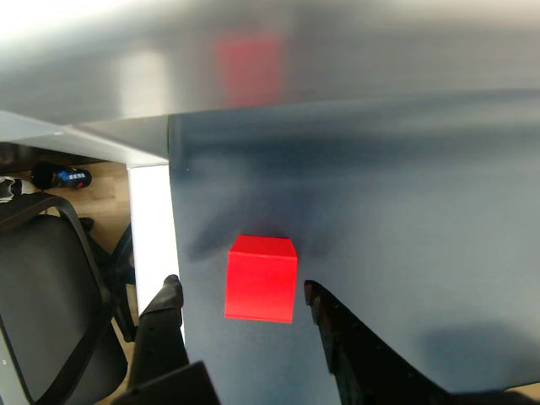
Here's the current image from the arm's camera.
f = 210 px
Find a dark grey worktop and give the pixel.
(405, 219)
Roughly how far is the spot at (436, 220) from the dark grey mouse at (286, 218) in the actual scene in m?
Not in frame.
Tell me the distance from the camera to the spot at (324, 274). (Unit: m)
0.158
